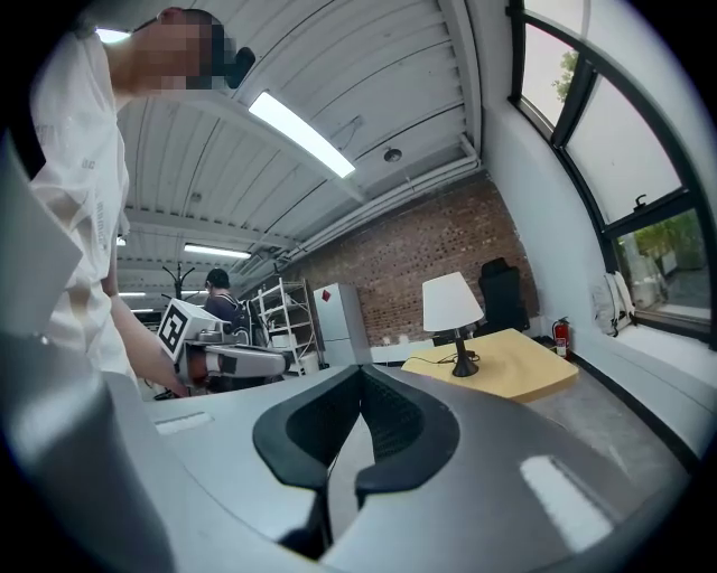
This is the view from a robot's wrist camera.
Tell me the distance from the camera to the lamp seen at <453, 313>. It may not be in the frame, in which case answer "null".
0.48 meters, roughly.
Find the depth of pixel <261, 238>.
2.85 meters from the camera.
